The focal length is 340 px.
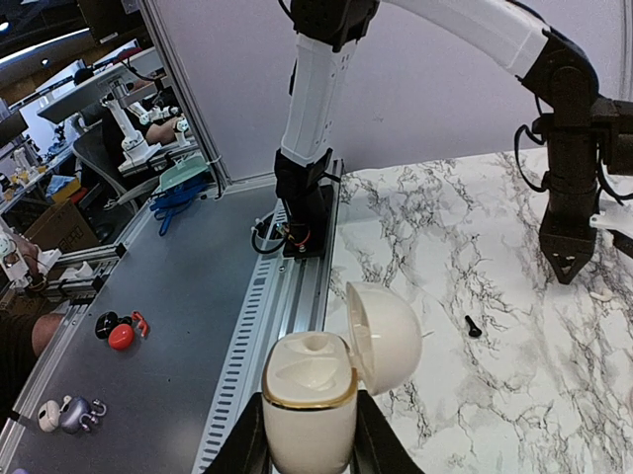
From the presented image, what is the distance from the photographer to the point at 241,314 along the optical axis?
47.7 cm

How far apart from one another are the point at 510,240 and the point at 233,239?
1.564 ft

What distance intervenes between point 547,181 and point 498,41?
0.158 m

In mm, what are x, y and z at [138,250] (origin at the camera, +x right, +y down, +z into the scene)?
(-384, 36, 713)

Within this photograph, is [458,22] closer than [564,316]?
Yes

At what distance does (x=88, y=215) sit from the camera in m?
3.012

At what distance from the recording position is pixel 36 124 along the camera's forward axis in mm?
2579

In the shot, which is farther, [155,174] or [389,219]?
[155,174]

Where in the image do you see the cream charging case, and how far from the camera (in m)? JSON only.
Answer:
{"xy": [309, 396], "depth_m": 0.075}

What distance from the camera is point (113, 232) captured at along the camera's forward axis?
2735mm

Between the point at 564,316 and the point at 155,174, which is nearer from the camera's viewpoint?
the point at 564,316

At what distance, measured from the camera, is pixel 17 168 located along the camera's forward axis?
2160 mm

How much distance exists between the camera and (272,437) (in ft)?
0.246

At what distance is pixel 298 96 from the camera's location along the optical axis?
0.410 m

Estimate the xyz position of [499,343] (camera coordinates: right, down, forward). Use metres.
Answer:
(0.214, 0.121, 0.325)

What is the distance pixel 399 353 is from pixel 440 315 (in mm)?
330

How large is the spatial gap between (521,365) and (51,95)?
14.151ft

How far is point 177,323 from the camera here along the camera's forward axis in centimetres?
49.7
